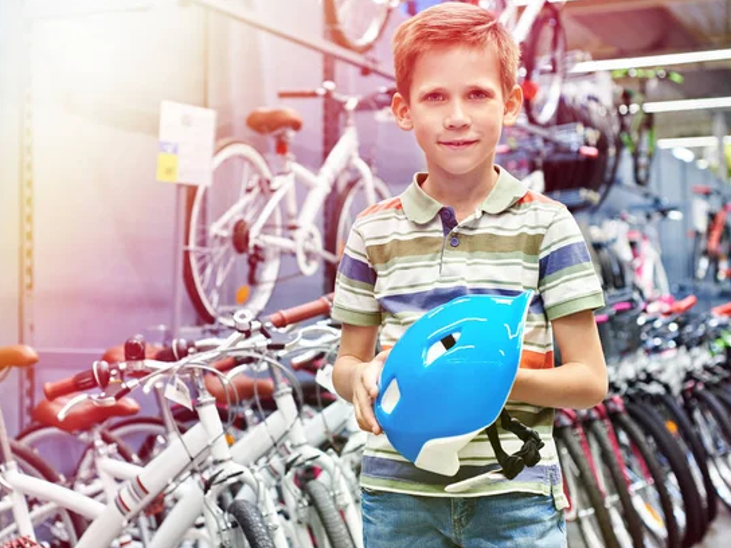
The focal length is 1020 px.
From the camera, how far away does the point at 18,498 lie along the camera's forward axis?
99.4 inches

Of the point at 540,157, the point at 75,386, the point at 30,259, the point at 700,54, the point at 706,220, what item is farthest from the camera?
the point at 700,54

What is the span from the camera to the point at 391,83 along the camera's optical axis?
16.0 ft

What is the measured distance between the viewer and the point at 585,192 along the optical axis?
569 cm

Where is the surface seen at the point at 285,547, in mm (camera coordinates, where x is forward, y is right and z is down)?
(2187, -172, 587)

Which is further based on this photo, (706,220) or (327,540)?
(706,220)

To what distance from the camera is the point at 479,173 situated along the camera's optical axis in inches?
53.7

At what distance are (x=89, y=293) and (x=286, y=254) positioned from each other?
777 mm

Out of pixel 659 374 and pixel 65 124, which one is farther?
pixel 659 374

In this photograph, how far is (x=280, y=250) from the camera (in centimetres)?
386

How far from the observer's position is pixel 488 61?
1292 mm

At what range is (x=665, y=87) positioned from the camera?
1445 cm

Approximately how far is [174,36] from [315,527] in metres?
2.16

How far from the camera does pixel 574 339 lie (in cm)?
129

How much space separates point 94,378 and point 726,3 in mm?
11101

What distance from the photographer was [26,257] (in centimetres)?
321

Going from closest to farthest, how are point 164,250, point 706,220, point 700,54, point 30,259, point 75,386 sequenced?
point 75,386 → point 30,259 → point 164,250 → point 706,220 → point 700,54

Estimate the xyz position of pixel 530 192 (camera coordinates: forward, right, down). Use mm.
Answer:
(1387, 225, -111)

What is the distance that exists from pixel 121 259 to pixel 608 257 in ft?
9.22

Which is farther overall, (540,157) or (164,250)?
(540,157)

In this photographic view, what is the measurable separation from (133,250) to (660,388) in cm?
227

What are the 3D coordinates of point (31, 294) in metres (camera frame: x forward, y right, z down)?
(3.22, -1.06, 0.07)

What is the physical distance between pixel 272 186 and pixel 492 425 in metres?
2.62
